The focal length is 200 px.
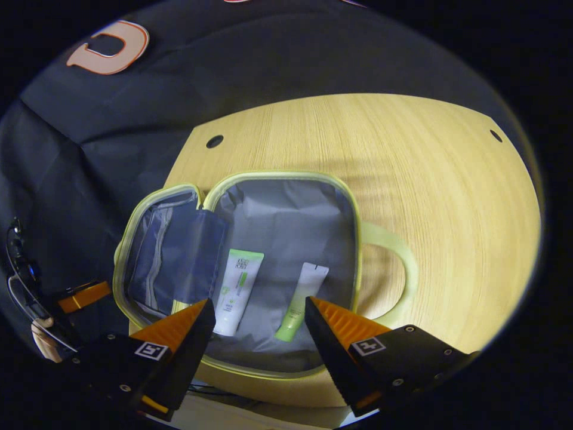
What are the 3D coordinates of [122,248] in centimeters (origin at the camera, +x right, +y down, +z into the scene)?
(-32.8, 7.7, 27.6)

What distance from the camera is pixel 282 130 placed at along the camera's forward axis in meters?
0.409

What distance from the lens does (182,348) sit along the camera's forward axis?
6.6 centimetres

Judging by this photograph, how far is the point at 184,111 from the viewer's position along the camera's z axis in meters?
0.440

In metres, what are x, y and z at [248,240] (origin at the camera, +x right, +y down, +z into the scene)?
(-0.061, 0.046, 0.297)

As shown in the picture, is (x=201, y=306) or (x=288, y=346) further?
(x=288, y=346)

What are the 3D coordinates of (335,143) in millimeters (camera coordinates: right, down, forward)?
(103, -161, 353)

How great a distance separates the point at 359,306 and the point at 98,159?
2.778ft

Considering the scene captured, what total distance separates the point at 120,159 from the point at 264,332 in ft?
2.385

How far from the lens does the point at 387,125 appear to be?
0.338 meters

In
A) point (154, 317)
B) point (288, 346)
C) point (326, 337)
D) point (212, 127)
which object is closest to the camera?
point (326, 337)

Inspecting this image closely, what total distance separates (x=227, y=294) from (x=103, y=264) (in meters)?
0.605

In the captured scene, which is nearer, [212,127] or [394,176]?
[394,176]

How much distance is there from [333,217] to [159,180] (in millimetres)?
661

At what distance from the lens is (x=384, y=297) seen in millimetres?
215

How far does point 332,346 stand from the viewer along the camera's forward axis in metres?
0.081

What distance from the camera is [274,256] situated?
268 millimetres

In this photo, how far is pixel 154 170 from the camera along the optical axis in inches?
22.36

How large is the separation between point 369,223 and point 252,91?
46.0 centimetres

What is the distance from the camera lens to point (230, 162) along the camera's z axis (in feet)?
1.345

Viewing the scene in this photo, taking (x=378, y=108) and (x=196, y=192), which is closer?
(x=196, y=192)

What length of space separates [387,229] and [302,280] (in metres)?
0.149

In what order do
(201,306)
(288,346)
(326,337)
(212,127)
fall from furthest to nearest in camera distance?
(212,127)
(288,346)
(201,306)
(326,337)
